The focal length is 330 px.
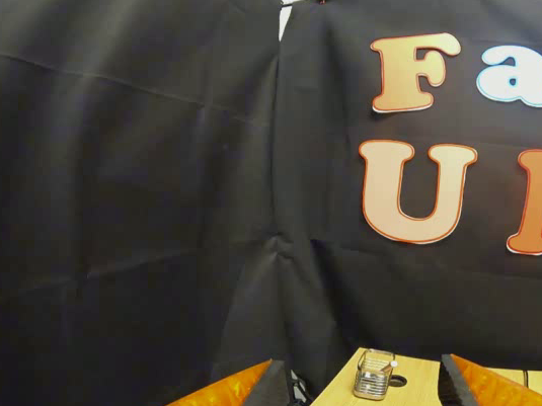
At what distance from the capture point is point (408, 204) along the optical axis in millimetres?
828

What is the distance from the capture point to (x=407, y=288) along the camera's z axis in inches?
32.53

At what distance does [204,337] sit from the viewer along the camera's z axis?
2.419ft

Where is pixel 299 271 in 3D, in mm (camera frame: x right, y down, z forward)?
(85, 248, 1009)

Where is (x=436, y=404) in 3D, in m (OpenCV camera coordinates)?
(0.315, 0.487, 0.492)

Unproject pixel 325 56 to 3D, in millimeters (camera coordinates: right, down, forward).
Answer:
(151, -560, 977)

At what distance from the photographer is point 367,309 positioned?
90.3cm

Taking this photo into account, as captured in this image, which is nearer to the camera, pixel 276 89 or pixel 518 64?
pixel 518 64

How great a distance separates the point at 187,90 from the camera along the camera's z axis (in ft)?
2.332

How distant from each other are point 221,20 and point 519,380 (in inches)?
52.03

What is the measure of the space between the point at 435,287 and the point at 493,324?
0.712ft

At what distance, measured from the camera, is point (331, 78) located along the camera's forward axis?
96.9 cm

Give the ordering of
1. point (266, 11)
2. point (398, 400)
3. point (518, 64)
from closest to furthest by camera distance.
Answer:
point (398, 400) < point (518, 64) < point (266, 11)

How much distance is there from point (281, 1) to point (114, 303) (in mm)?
1152

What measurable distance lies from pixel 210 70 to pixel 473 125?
2.336 ft

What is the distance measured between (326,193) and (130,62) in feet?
2.271

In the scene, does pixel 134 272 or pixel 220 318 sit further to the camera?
pixel 220 318

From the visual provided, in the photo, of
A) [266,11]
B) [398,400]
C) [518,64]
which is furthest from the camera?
[266,11]

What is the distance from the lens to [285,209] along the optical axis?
3.256ft

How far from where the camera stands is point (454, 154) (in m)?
0.752

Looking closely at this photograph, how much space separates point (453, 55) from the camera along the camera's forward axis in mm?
758

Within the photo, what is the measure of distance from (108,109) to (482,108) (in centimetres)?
89.9

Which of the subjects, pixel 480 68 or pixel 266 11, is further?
pixel 266 11
